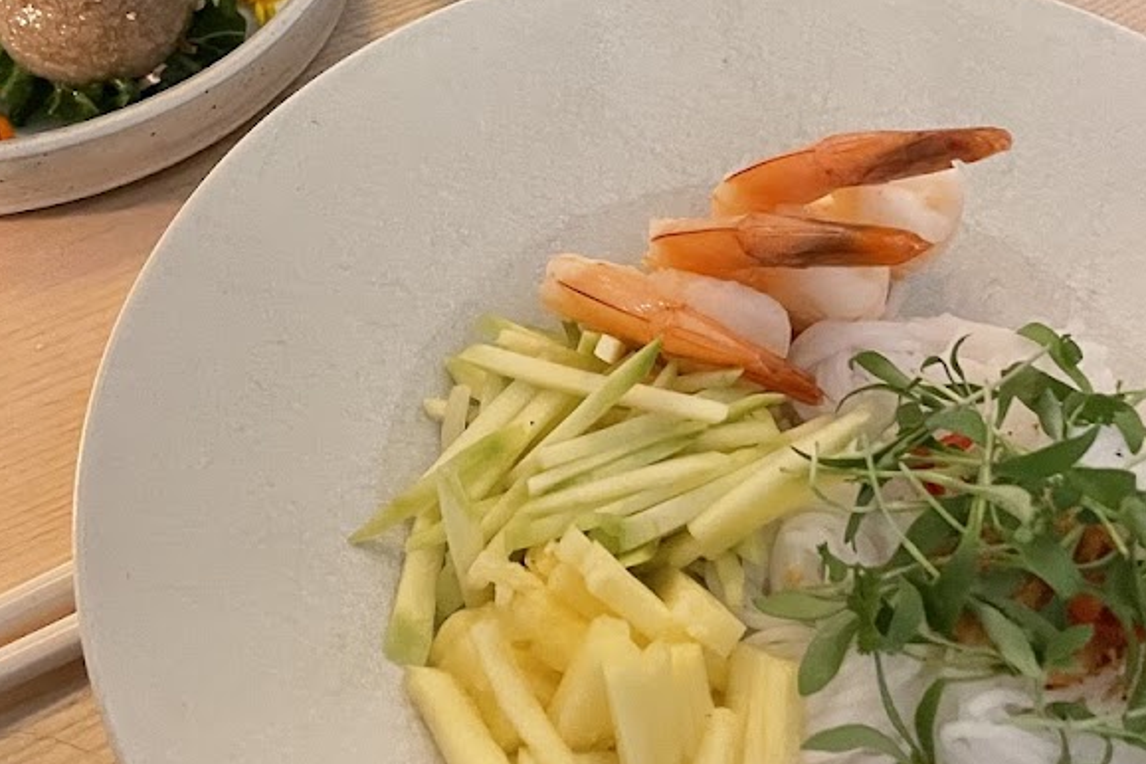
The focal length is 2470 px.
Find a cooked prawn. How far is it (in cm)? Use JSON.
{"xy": [852, 165], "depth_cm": 49.1}
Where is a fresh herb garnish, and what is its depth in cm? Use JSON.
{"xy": [1022, 586], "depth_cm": 44.4}
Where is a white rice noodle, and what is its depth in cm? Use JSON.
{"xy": [996, 705], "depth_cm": 43.2}
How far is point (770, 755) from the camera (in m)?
0.43
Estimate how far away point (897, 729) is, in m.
0.43
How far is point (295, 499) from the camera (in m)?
0.47
